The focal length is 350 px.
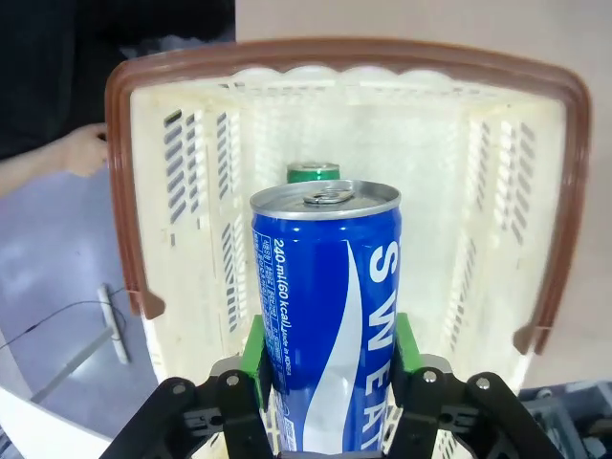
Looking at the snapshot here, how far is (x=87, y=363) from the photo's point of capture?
69.55 inches

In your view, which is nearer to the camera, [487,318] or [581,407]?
[487,318]

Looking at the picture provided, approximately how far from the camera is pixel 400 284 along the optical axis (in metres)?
0.375

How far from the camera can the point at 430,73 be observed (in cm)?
13.5

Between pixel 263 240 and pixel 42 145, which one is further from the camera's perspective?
pixel 42 145

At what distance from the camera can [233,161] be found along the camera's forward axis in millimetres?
338

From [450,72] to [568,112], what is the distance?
6.3 cm

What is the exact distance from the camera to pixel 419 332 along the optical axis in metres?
0.387

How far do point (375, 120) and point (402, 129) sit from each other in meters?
0.028

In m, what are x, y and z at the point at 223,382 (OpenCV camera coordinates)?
(-0.026, 0.046, 0.100)

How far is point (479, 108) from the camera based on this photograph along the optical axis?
262mm

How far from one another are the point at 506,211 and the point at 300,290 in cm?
18.8

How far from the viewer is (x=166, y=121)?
8.18 inches

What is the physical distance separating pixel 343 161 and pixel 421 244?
0.395 feet

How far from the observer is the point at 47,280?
1627 millimetres

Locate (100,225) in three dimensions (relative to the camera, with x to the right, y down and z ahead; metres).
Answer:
(-0.974, -0.050, 1.462)

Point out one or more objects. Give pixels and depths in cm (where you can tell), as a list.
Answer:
- basket [117,191]: 17.6 cm
- green can [314,172]
- blue can [325,306]: 10.0 cm

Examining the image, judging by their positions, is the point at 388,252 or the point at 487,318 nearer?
the point at 388,252
